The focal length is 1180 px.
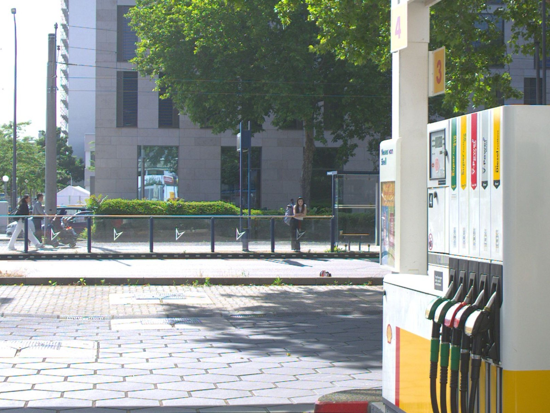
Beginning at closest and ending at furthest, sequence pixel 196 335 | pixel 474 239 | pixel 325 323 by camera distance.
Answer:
pixel 474 239 < pixel 196 335 < pixel 325 323

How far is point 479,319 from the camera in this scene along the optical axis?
5.51 metres

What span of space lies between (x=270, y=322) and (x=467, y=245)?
9.84m

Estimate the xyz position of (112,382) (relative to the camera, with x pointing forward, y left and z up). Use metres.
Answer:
(9.97, 1.37, -1.48)

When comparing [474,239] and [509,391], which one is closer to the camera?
[509,391]

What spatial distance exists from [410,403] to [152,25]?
51223mm

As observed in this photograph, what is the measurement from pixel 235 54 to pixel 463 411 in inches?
2077

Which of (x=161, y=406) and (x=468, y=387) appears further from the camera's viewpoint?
(x=161, y=406)

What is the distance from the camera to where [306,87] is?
5524 centimetres

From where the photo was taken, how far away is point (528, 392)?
17.4ft

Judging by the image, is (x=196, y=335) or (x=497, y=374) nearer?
(x=497, y=374)

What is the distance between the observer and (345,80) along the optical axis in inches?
2294

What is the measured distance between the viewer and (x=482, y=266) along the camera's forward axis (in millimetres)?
5761

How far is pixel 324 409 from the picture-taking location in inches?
342

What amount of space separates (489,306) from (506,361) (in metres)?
0.28

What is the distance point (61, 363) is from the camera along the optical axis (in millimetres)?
11199

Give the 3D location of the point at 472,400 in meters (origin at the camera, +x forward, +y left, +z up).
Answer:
(5.70, -0.95, -0.93)

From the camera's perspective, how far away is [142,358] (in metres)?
11.6

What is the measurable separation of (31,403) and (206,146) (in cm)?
6218

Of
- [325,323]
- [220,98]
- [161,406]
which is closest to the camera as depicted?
[161,406]

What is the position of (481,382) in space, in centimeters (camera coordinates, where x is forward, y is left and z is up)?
(543, -95, -80)

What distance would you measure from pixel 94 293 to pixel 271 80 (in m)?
37.6

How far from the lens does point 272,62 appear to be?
180 feet
